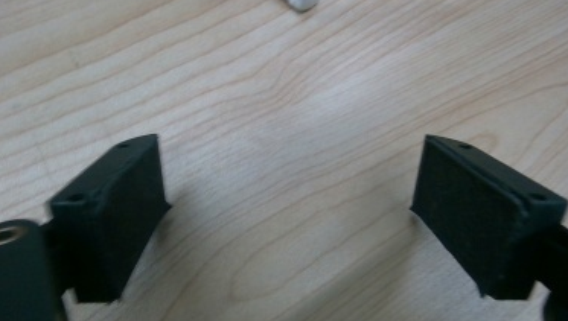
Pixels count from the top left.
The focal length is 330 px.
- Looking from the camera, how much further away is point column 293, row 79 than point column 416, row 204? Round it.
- 2 cm.
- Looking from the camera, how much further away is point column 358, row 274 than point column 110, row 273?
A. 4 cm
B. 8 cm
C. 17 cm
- A.
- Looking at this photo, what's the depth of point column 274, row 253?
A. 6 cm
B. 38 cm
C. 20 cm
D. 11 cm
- D.
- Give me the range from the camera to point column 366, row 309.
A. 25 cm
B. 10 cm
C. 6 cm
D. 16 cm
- B.
